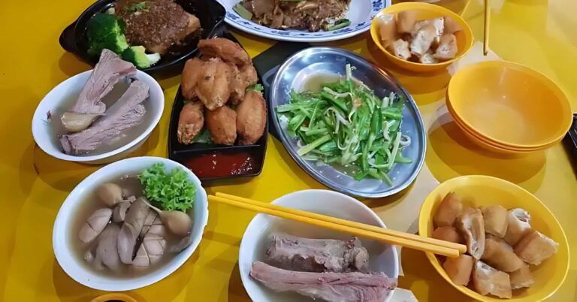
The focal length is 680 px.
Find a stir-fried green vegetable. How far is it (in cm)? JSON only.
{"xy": [348, 127], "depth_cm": 76.0}
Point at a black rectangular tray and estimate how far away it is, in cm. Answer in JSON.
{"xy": [210, 148], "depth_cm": 72.4}
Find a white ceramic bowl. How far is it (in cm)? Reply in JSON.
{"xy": [79, 199], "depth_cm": 65.1}
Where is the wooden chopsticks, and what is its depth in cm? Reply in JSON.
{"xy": [345, 226], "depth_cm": 62.7}
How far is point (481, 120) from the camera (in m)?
0.803
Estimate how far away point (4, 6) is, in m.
0.877
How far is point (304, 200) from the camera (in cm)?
64.8
